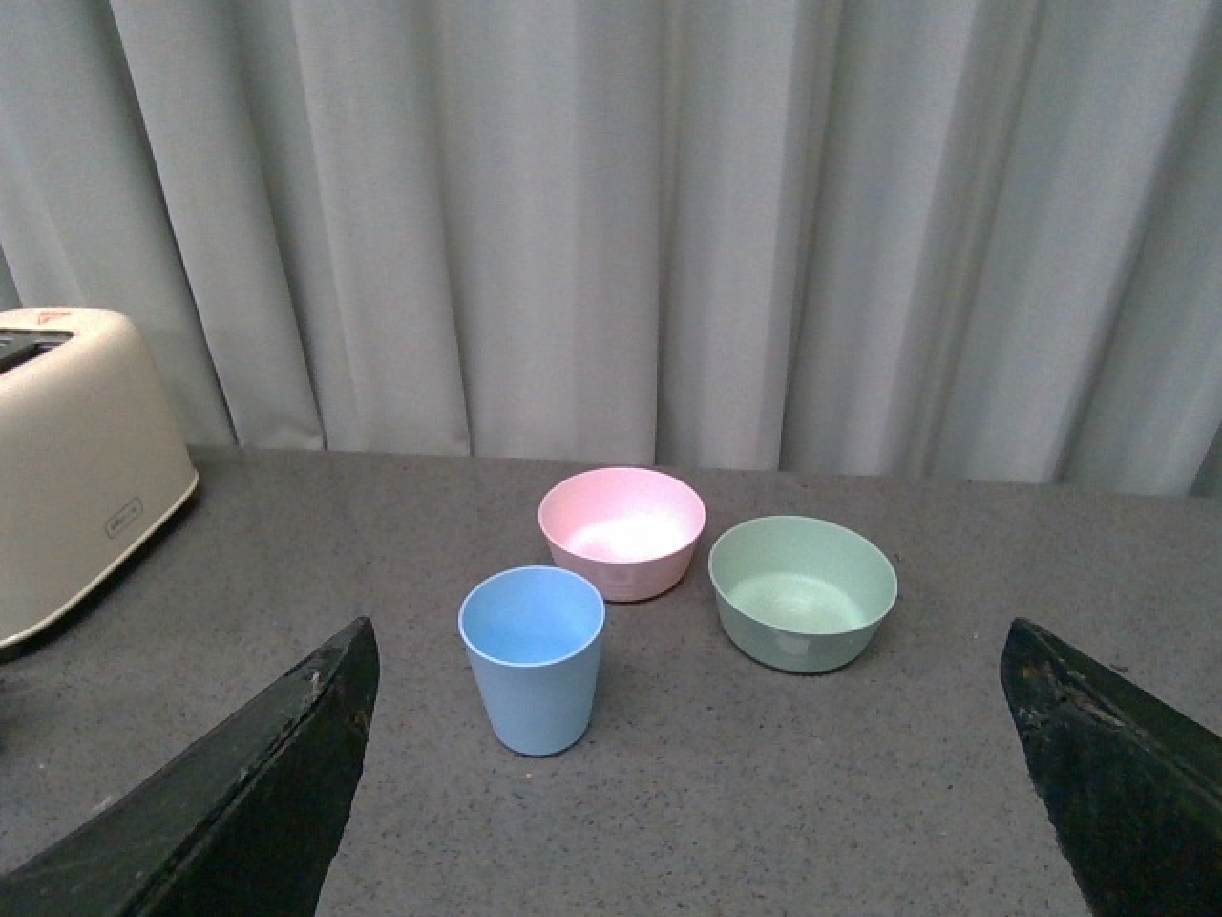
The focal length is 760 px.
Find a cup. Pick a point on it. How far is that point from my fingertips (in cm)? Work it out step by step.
Where the fingertips would meet: at (671, 638), depth ~ 10.0 cm
Cup: at (531, 619), depth ~ 44.8 cm
Forward = object depth - fingertip depth = 44.8 - 10.0 = 34.8 cm
Right of the fingertips ~ -5.5 cm
Down from the fingertips ~ 6.7 cm
Total distance = sqrt(forward**2 + right**2 + down**2) = sqrt(34.8**2 + (-5.5)**2 + 6.7**2) = 35.9 cm
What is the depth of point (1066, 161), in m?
0.563
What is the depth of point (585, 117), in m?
0.540
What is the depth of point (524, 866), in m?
0.368
